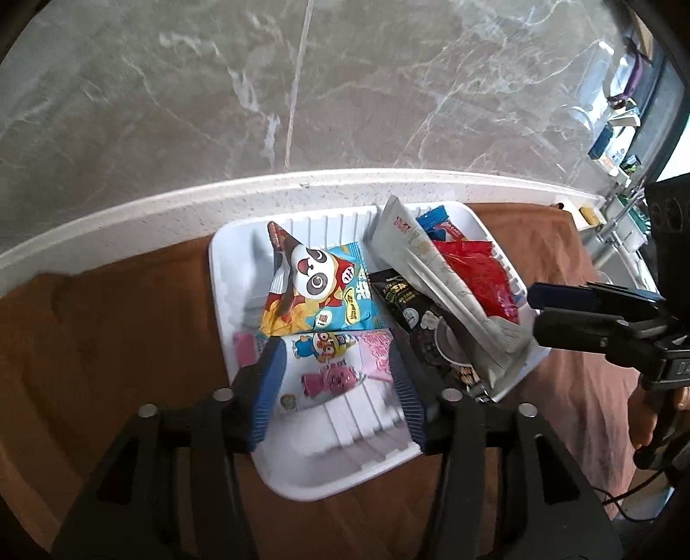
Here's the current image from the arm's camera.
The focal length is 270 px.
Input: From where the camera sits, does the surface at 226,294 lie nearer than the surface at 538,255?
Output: Yes
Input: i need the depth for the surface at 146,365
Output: 6.2 inches
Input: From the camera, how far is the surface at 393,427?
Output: 7.0 inches
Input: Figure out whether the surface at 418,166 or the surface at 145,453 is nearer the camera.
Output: The surface at 145,453
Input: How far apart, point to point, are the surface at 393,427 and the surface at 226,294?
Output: 6.4 inches
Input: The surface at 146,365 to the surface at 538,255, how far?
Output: 20.7 inches
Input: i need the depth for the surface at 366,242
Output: 10.3 inches
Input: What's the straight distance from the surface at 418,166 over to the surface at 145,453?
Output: 12.3 inches
